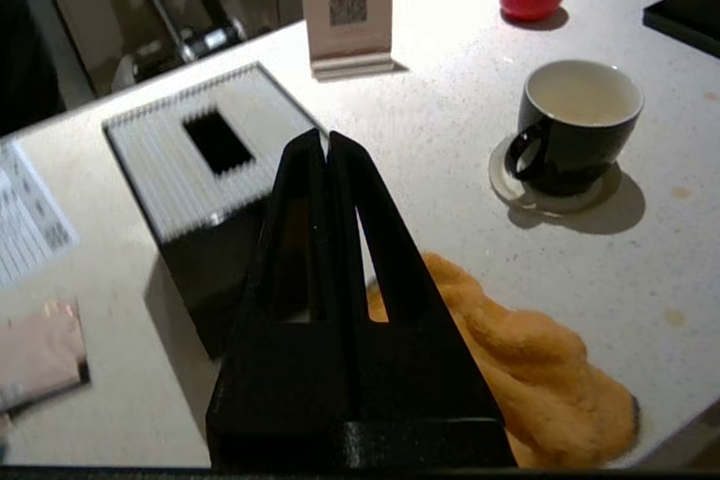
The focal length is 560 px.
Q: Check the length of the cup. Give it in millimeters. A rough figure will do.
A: 118 millimeters
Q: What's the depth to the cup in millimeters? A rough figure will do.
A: 480 millimeters
